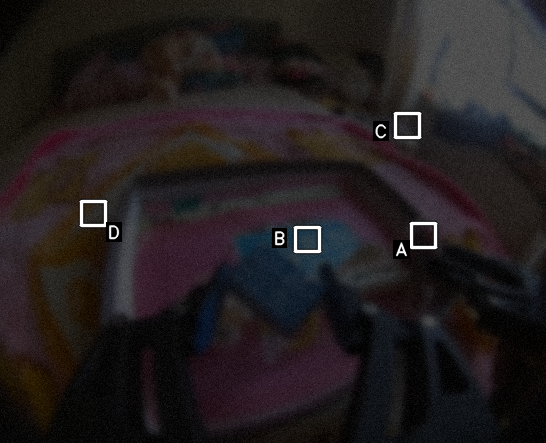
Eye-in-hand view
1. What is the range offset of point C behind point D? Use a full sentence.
Relative to the camera, point C is deeper than point D by 1.199 metres.
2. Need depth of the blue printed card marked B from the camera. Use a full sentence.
Looking through the camera, the blue printed card marked B is about 0.199 metres away.
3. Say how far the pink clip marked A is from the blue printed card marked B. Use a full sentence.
In the real scene, the pink clip marked A and the blue printed card marked B are separated by 0.111 metres, point to point.
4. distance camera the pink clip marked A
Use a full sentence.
The camera is separated from the pink clip marked A by 0.151 metres.
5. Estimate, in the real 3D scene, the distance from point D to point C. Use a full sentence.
The distance from point D to point C is 1.963 metres.
